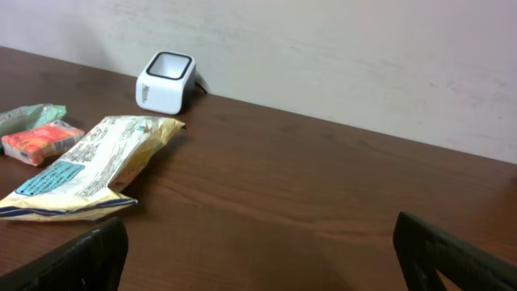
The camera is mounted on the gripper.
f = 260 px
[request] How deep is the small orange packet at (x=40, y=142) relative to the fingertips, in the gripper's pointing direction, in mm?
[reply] 216 mm more.
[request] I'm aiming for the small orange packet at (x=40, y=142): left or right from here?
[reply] Going by the photo, left.
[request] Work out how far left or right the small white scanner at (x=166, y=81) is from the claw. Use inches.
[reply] Roughly 7 in left.
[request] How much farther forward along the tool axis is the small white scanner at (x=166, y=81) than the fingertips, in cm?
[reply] Something like 41 cm.
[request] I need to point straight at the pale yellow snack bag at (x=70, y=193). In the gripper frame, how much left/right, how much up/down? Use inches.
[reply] Move 7 in left and 3 in down.
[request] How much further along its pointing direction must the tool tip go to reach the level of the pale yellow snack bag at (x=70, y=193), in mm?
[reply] It's 132 mm.
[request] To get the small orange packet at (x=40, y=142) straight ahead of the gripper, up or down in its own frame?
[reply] Go down.
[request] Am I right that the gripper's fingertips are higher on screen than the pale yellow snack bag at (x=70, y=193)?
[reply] No.
